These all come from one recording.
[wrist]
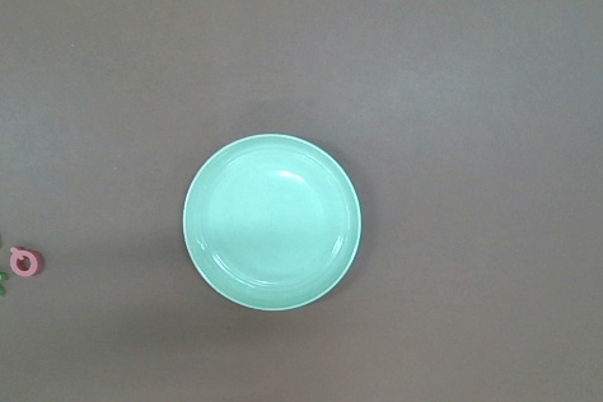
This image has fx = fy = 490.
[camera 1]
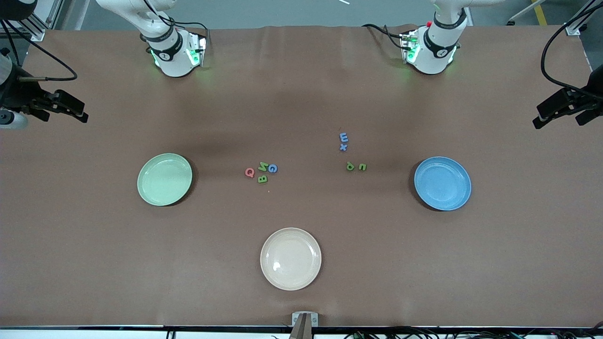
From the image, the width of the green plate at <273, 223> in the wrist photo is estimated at 20.0 cm.
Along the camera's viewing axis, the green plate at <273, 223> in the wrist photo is 57.2 cm out.
